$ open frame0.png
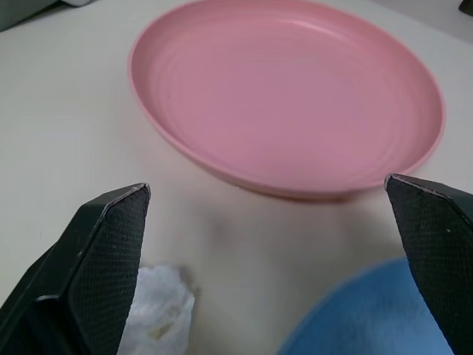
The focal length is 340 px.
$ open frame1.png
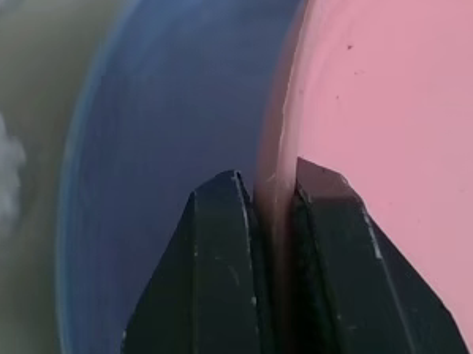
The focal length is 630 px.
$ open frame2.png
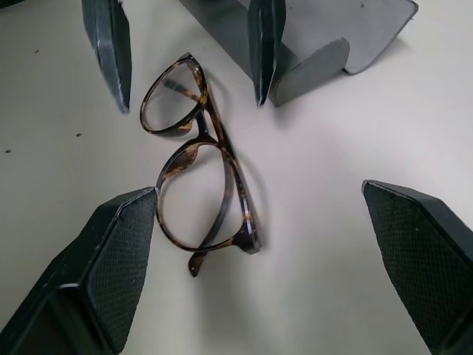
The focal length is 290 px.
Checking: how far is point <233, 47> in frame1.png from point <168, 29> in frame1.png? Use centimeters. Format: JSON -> {"estimate_cm": 2.4}
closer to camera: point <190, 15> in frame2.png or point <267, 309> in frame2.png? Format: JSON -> {"estimate": "point <267, 309> in frame2.png"}
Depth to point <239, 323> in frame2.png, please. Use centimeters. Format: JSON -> {"estimate_cm": 12.3}
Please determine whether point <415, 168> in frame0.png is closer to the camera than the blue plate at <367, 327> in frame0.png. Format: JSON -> {"estimate": false}
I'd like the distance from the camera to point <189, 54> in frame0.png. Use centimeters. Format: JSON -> {"estimate_cm": 24.4}
